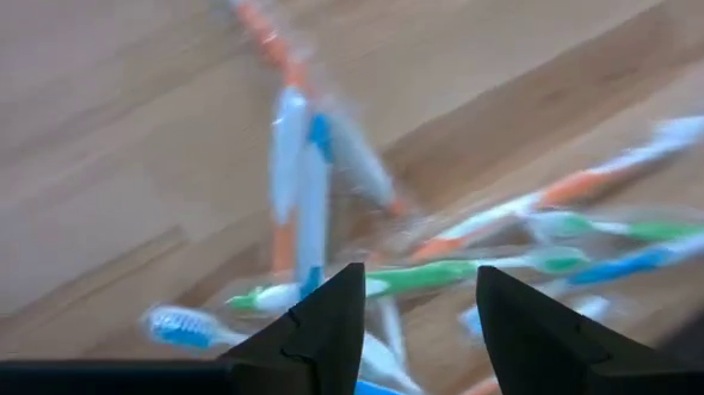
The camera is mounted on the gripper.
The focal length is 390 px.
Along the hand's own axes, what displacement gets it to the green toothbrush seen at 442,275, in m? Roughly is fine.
0.02 to the right / 0.04 down / 0.08 forward
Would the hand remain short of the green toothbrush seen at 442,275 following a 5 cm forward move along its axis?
yes
